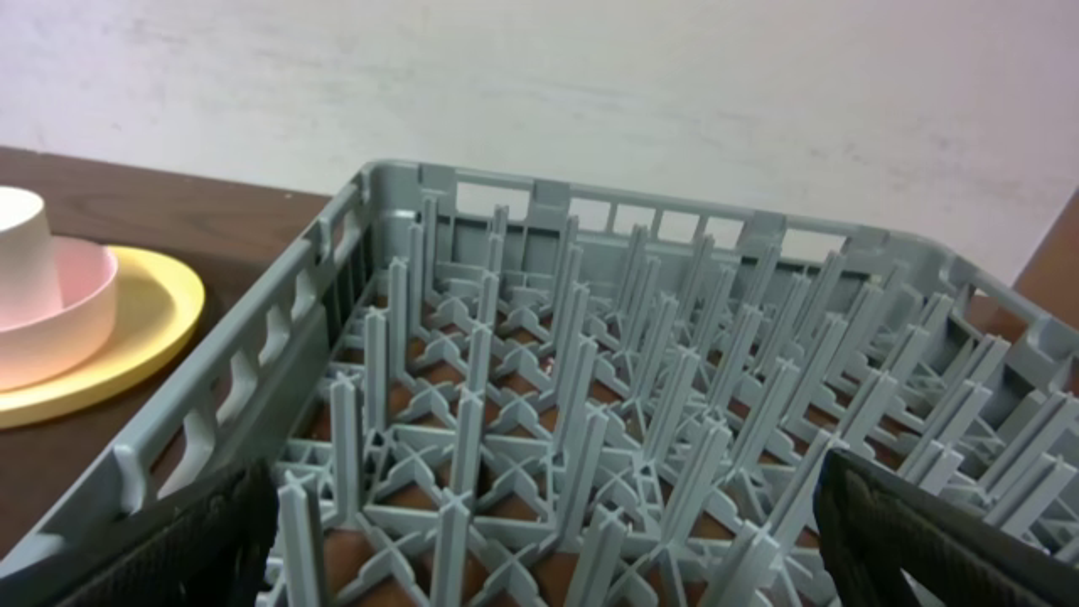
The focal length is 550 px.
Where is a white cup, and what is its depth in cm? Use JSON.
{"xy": [31, 300], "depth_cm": 29.6}
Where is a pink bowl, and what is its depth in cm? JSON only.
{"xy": [46, 344], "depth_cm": 29.4}
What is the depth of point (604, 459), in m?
0.305
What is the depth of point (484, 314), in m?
0.383
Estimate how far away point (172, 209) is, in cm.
52.1
